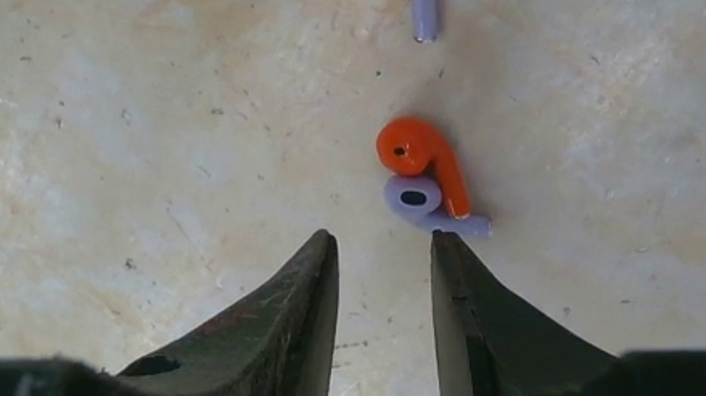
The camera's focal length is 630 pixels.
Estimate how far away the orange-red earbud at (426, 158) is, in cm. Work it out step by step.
True size ≈ 2.7 cm
Edges: (385, 128), (465, 188)
Size in pixels = sqrt((465 - 385)^2 + (188 - 128)^2) = 100 px
Distance = focal length * true size / size in pixels = 630 * 2.7 / 100 = 17.0 cm
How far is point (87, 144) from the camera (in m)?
0.189
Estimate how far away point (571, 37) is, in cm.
15.8
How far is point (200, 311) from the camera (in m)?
0.207
